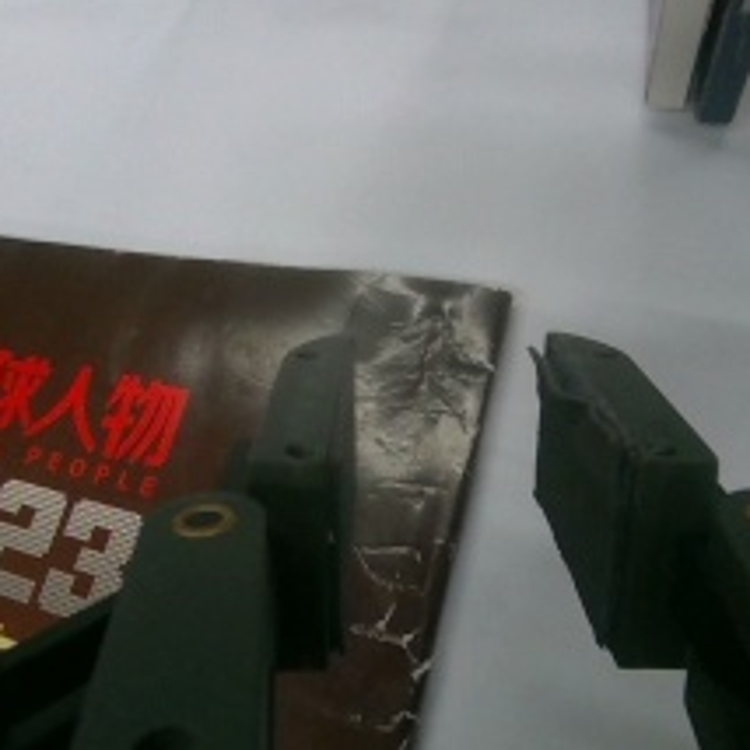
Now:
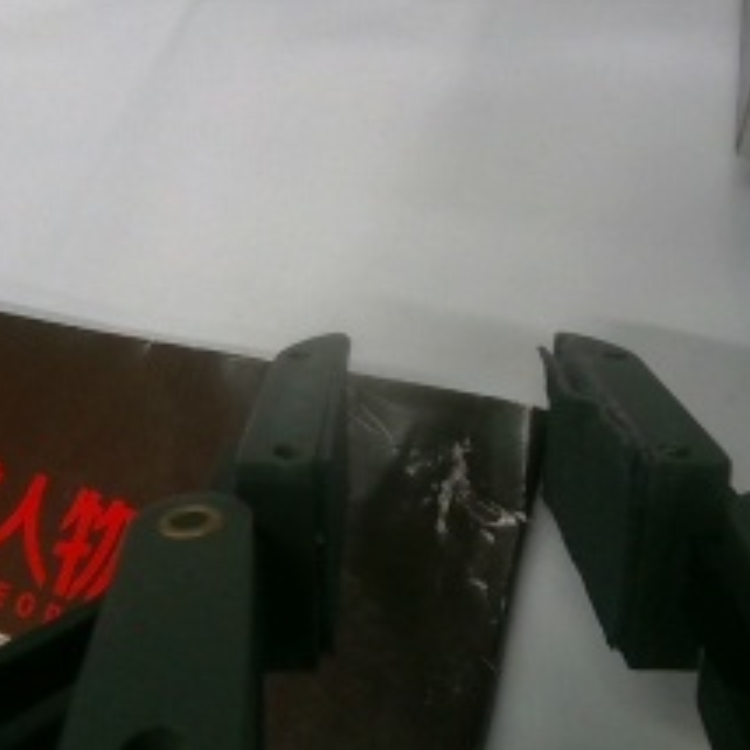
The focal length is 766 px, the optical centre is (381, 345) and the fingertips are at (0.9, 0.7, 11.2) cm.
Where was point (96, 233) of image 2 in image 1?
[121, 176]
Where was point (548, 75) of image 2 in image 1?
[502, 49]
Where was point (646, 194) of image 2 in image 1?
[578, 136]
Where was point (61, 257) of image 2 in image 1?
[90, 196]
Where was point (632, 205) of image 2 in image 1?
[567, 144]
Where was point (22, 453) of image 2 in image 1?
[69, 352]
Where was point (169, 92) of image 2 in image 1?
[183, 62]
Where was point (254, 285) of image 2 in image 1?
[264, 213]
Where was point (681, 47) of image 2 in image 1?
[605, 30]
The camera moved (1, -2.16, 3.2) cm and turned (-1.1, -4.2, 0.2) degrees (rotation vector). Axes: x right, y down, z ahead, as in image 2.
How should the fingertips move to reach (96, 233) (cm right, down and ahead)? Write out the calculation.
Same point in image 1: (121, 176)
Lens distortion: small
With the camera's turn undone = (121, 176) rotated by (1.1, 4.2, -0.2) degrees = (181, 165)
Disparity in x = 181 − 96 = 85 px
Pixels from centre = 181 − 381 = -200 px
Depth = (focal length × move right − pixels from centre × move ahead) / disparity = (766 × 1 − (-200) × 3.2) / 85 = (766 − (-640)) / 85 = 1406 / 85 = 16.5 cm
Right of the camera = (x − centre x) × depth / focal length = (96 − 381) × 16.5 / 766 = -6.1 cm
Down from the camera = (y − centre y) × depth / focal length = (233 − 345) × 16.5 / 766 = -2.4 cm
Offset = (right, down, depth) − fingertips = (-6.1, -2.4, 16.5) − (0.9, 0.7, 11.2) = (-7.0, -3.1, 5.3) cm
Would the fingertips close on that exact spot? no
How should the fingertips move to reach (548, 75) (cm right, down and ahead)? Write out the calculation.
Same point in image 1: (502, 49)
Lens distortion: small
With the camera's turn undone = (502, 49) rotated by (1.1, 4.2, -0.2) degrees = (560, 27)
Disparity in y = 27 − 75 = -48 px
Pixels from centre = 27 − 345 = -318 px
Depth = (focal length × move down − pixels from centre × move ahead) / disparity = (766 × (-2.16) − (-318) × 3.2) / (-48) = (-1654.56 − (-1017.6)) / (-48) = -636.96 / (-48) = 13.3 cm
Right of the camera = (x − centre x) × depth / focal length = (548 − 381) × 13.3 / 766 = 2.9 cm
Down from the camera = (y − centre y) × depth / focal length = (75 − 345) × 13.3 / 766 = -4.7 cm
Offset = (right, down, depth) − fingertips = (2.9, -4.7, 13.3) − (0.9, 0.7, 11.2) = (2.0, -5.4, 2.1) cm
Would the fingertips close on that exact spot? no
